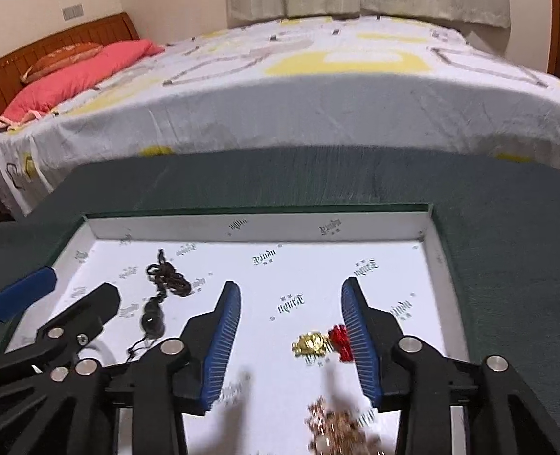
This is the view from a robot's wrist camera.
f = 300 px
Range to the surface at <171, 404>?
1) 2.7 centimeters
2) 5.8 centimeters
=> 2) 5.8 centimeters
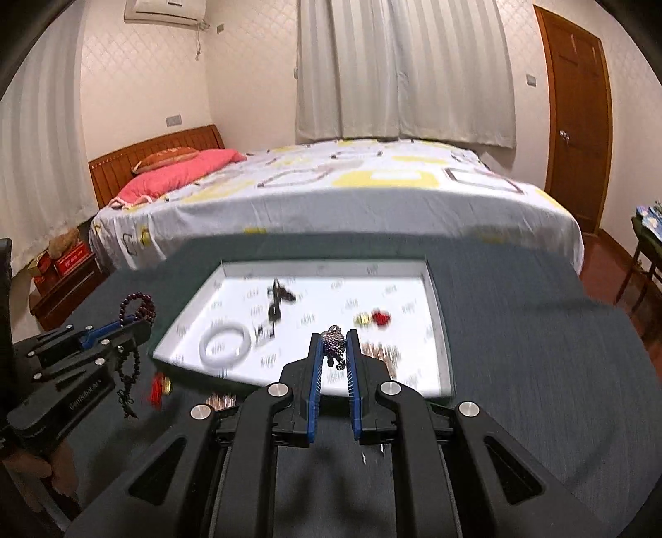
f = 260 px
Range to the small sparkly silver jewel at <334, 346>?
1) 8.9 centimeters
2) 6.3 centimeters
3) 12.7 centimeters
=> 3) 12.7 centimeters
